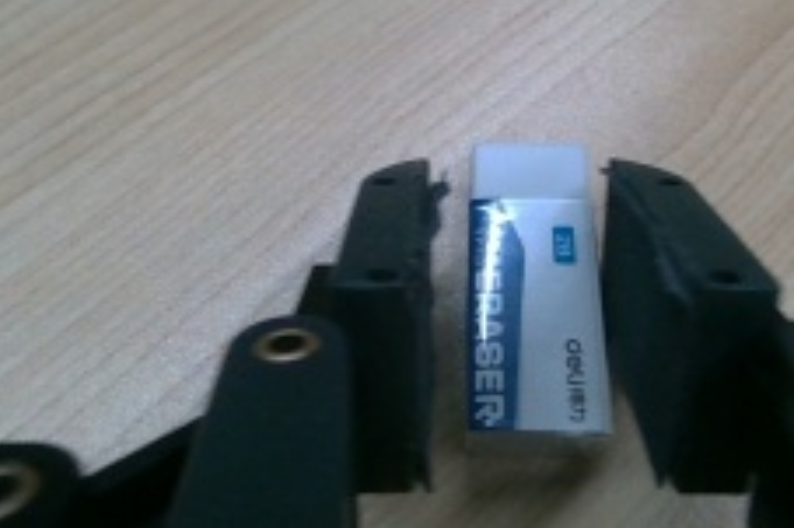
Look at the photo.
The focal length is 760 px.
Looking at a see-through print of this image from the printed side, is the worktop at <54, 26> to the right or left of the white eraser at <536, 288>?
Answer:
left
Suppose I rotate this shot 90° counterclockwise to make it portrait. Will the worktop at <54, 26> sit higher or lower in the frame than the white eraser at <536, 288>?
Answer:
lower
With y measured upward from the image's bottom edge, which of the worktop at <54, 26> or the white eraser at <536, 288> comes first when sorting by y ascending?
Answer:
the white eraser
